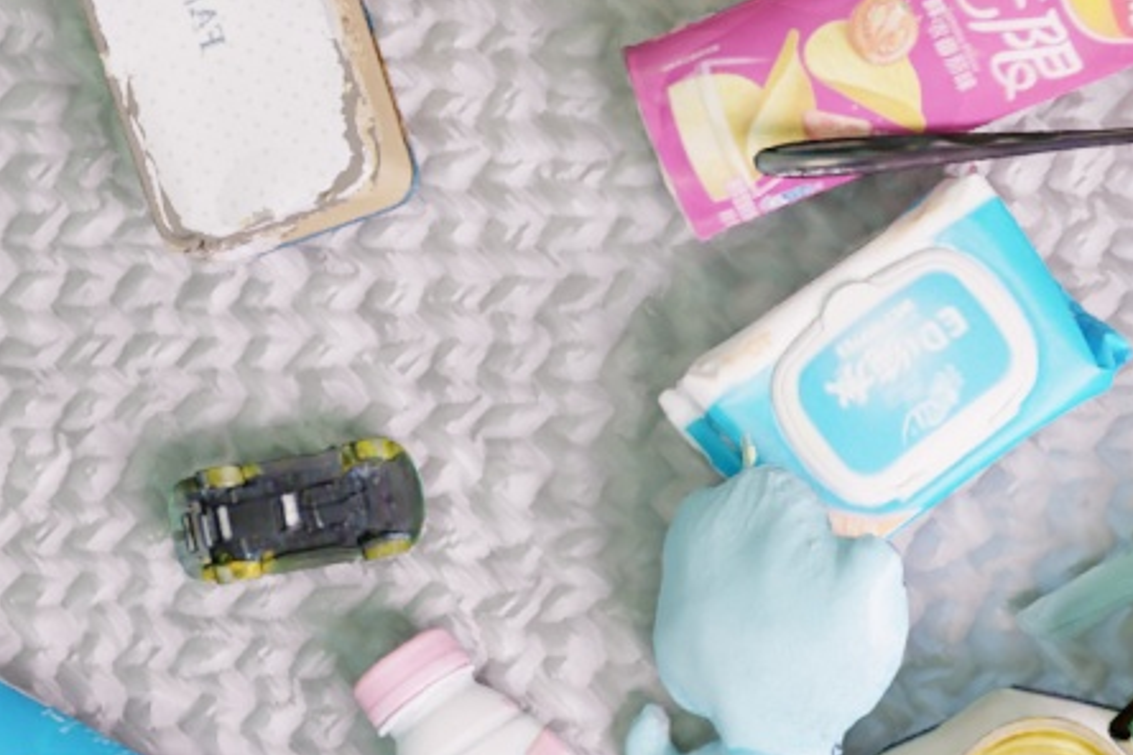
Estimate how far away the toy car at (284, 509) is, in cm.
82.6
